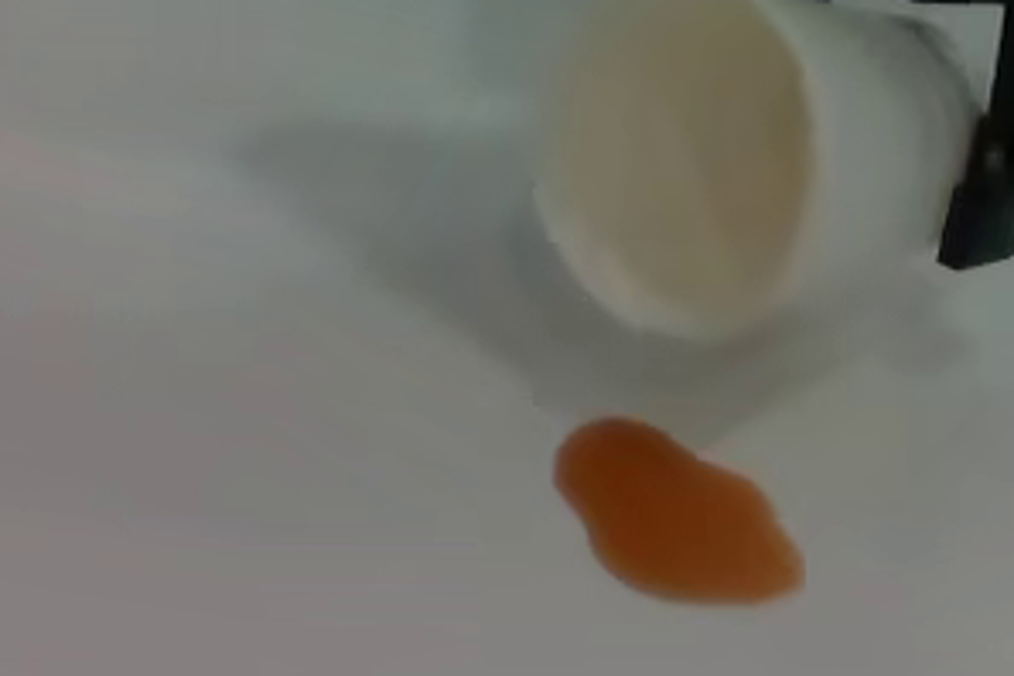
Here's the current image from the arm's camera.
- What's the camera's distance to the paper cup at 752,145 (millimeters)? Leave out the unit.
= 402
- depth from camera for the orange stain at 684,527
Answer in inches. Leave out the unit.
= 15.4
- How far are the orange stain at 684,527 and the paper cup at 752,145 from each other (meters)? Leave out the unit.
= 0.073
